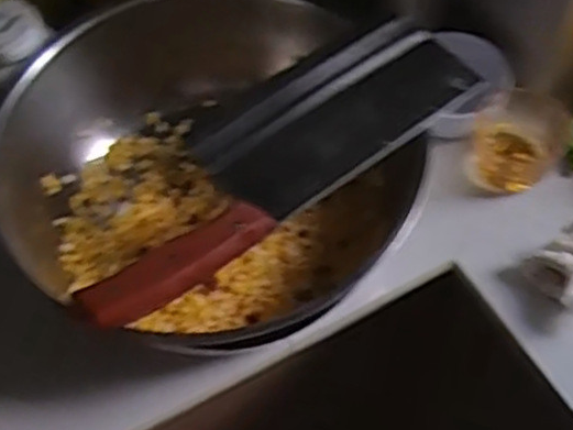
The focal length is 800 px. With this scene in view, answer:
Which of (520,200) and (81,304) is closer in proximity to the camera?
(81,304)

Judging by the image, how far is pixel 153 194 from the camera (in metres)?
0.638

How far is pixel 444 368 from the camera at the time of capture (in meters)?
0.859

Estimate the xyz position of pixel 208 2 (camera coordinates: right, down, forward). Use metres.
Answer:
(-0.064, -0.173, 0.663)

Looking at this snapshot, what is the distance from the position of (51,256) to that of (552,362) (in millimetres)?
371

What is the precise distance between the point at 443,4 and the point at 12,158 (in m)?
0.357

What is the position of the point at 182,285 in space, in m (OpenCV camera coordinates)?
(-0.063, 0.042, 0.483)

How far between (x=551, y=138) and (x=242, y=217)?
28.4 cm

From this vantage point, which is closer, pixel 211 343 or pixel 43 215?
pixel 211 343

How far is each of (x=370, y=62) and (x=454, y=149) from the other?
114 mm

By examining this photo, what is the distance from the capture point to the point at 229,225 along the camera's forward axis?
1.617ft

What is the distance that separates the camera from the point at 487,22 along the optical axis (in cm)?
66.0

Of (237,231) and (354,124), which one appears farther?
(354,124)

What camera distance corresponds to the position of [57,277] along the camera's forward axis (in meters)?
0.584

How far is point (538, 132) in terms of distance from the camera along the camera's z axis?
0.641m

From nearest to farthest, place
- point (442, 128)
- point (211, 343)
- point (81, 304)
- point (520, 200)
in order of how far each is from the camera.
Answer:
point (81, 304) → point (211, 343) → point (442, 128) → point (520, 200)

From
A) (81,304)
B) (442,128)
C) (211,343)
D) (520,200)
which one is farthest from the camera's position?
(520,200)

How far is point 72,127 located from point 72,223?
0.076m

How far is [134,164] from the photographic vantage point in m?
0.666

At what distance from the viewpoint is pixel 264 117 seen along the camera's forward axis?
1.796 ft

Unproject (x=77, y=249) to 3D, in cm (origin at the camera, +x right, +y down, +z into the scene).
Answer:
(-16.1, 2.6, 61.9)

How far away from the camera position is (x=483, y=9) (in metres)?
0.657

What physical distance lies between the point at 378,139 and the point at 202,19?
0.214 m
